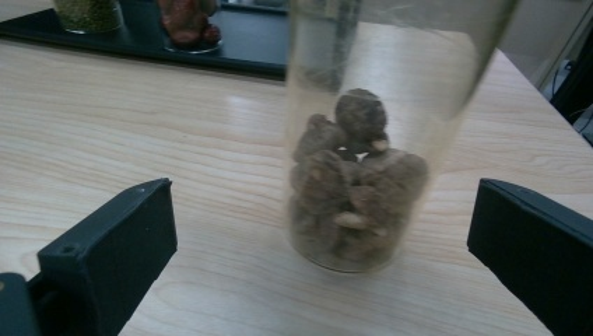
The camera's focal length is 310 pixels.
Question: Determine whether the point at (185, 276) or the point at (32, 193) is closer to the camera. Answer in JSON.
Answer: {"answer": "point at (185, 276)"}

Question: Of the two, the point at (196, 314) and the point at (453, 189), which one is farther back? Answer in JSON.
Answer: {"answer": "point at (453, 189)"}

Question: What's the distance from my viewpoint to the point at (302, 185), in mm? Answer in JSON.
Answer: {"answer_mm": 121}

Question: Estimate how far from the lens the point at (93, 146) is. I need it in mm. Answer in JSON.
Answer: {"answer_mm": 201}

